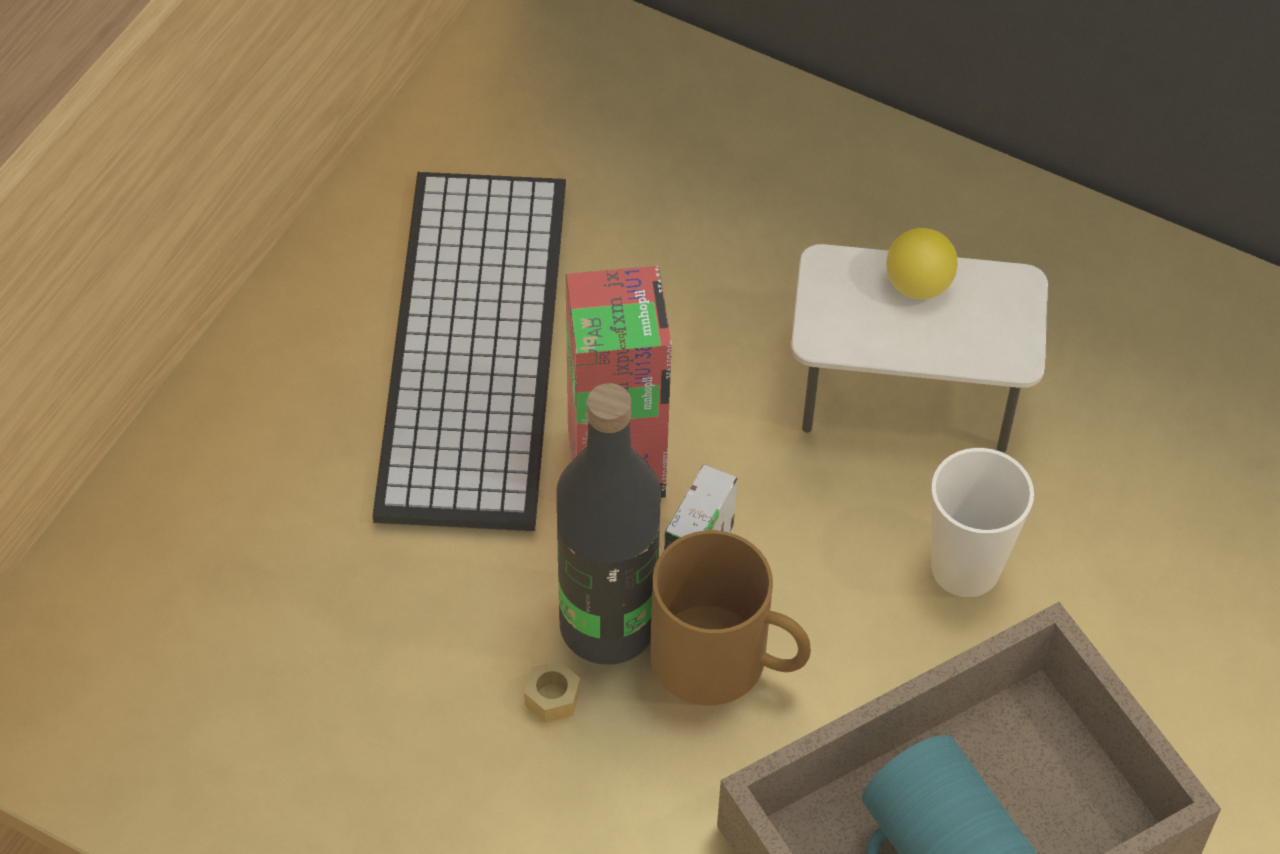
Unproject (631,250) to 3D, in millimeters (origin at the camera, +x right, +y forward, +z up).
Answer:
(-7, 2279, 152)

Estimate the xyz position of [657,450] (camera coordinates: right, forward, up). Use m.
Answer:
(0.014, 2.077, -0.018)

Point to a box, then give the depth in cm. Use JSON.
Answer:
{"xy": [621, 354], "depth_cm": 196.5}

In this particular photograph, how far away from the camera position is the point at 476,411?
85.15 inches

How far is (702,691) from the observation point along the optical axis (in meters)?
2.010

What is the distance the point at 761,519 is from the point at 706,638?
204 millimetres

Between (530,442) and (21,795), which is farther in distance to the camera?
(530,442)

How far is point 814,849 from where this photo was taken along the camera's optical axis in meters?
1.957

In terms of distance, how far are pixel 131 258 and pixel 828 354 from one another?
549 mm

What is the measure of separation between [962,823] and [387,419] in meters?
0.598

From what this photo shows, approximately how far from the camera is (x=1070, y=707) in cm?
202.8

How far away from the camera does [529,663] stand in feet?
6.715

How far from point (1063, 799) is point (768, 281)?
20.98 inches

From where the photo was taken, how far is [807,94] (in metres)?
2.383

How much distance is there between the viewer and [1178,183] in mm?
2277

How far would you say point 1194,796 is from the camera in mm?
1906

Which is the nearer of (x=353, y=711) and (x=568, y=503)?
(x=568, y=503)

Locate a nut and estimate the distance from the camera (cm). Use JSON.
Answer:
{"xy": [548, 677], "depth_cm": 202.7}
